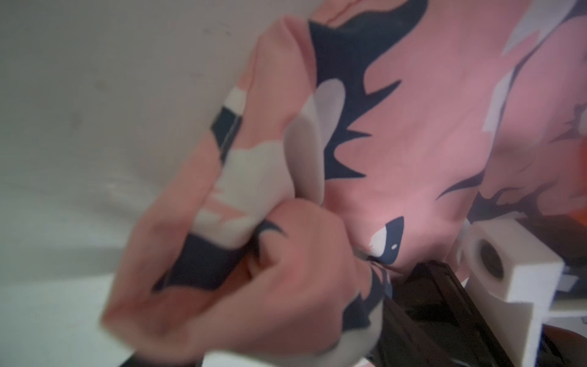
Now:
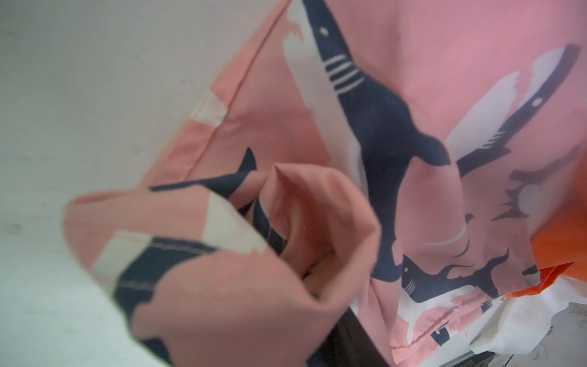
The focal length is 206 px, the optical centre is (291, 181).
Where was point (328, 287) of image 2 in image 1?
moved
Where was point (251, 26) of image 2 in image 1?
out of view
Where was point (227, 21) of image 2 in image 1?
out of view
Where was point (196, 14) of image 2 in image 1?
out of view
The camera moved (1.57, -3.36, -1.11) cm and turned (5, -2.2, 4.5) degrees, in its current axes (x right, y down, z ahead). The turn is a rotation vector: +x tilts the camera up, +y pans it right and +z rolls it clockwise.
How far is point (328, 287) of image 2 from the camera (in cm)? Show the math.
Same point in image 1: it moved, so can't triangulate
Estimated depth ≈ 6.2 cm
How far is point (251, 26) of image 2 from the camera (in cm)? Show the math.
Same point in image 1: out of view, so can't triangulate
Estimated depth ≈ 7.1 cm
